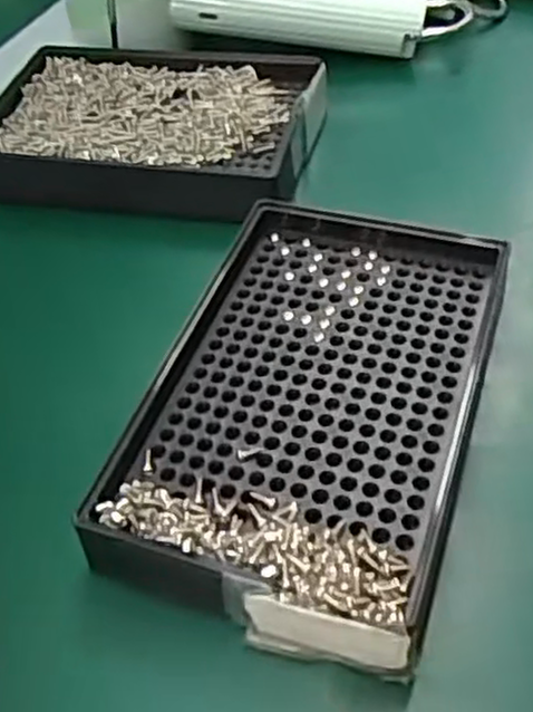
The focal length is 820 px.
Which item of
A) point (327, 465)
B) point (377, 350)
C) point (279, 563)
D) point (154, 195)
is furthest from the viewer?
point (154, 195)

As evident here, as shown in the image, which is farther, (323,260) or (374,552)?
(323,260)

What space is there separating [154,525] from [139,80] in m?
0.231

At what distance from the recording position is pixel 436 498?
0.219 meters

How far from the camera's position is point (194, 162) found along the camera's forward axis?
1.071ft

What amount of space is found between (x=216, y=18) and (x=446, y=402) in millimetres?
243

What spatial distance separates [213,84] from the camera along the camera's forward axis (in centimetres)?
36.4

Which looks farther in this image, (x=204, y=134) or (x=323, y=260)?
(x=204, y=134)

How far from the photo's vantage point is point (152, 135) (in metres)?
0.340

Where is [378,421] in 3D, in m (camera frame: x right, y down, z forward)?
(0.032, 0.019, 0.237)

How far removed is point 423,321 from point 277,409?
5.7cm

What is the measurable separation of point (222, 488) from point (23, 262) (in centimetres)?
15.1

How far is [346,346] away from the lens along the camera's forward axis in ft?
0.844

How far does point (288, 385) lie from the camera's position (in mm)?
248

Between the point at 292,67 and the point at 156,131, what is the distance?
7.0cm

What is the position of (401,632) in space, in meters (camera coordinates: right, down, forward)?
(0.030, 0.062, 0.187)

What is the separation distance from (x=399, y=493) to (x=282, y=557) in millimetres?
38

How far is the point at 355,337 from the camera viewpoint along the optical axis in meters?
0.259

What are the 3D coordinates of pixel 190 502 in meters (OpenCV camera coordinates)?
(-0.020, 0.039, 0.222)

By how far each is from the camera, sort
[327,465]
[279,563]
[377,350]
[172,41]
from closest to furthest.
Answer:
[279,563]
[327,465]
[377,350]
[172,41]

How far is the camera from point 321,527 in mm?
215

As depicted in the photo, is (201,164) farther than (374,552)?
Yes

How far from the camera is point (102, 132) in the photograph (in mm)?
346
